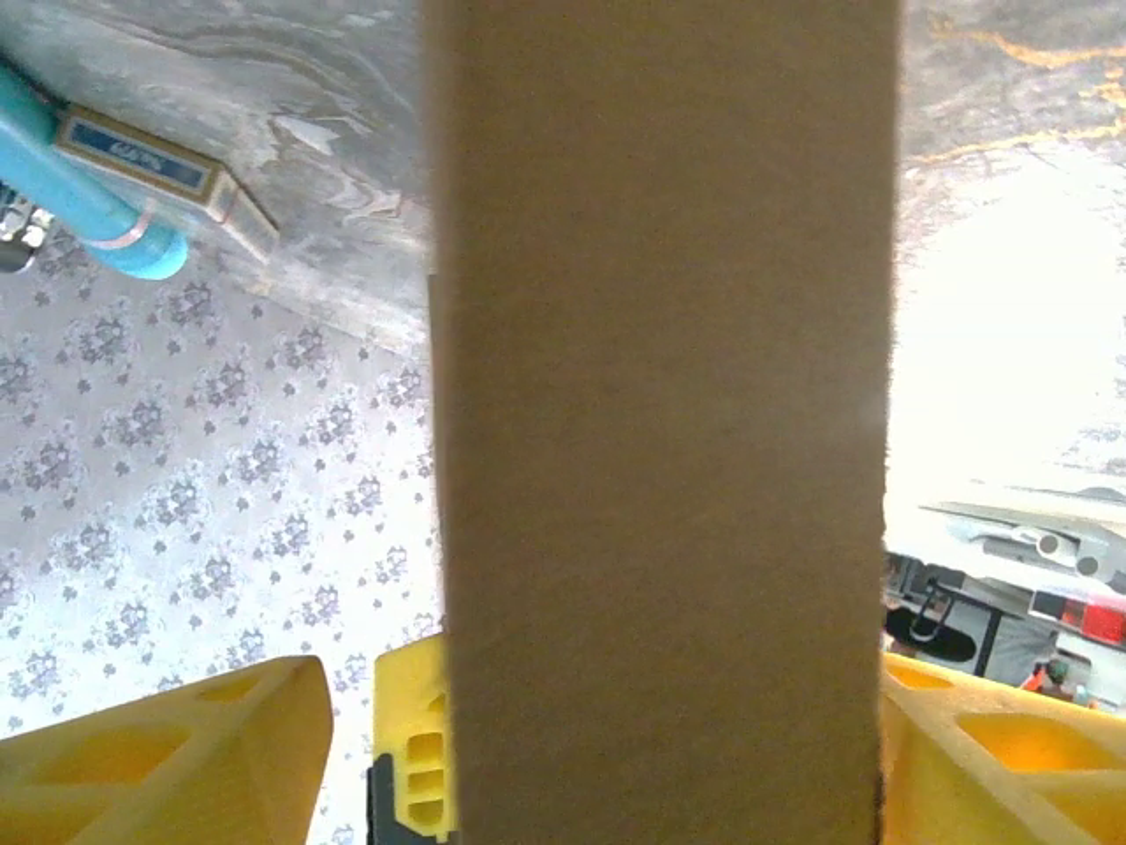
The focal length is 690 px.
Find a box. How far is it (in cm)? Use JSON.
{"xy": [660, 425], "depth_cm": 5.8}
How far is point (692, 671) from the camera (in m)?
0.06
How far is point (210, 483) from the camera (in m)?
0.71
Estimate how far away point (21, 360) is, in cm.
63.8
